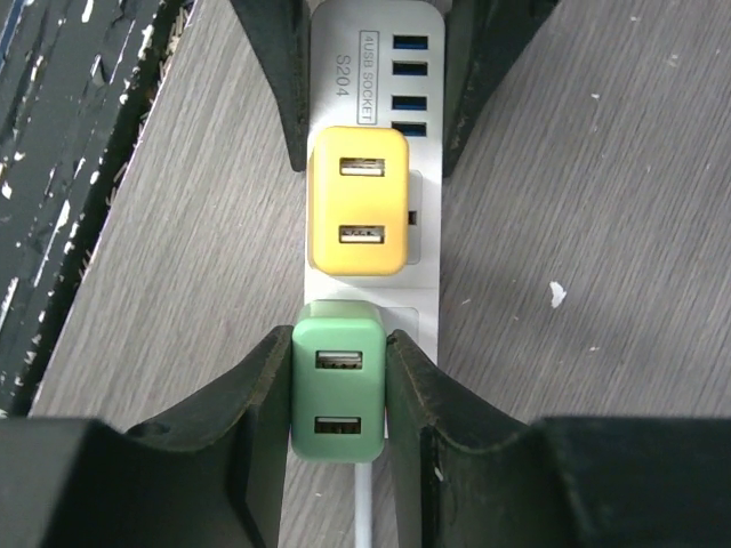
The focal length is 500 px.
**Please tell me the depth of the surface at (417, 524) as seen from the camera.
A) 3.3 inches
B) 1.7 inches
C) 0.8 inches
D) 0.4 inches**
A

**Looking at this photo, would you say the surface at (322, 231) is nearer to the camera than the surface at (316, 129)?
A) Yes
B) No**
A

**What's the camera's distance to the surface at (463, 192)?
A) 8.2 inches
B) 15.9 inches**
A

**What's the distance from my viewpoint to the surface at (553, 316)?
A) 2.9 inches
B) 8.2 inches
C) 4.9 inches**
B

**Find the real distance, not the image one, between the surface at (730, 396) and the surface at (417, 524).
A) 11.0 inches
B) 7.3 inches**
B

**Can you measure the surface at (553, 316) to the surface at (463, 192)?
A) 2.5 inches
B) 5.4 inches**
A

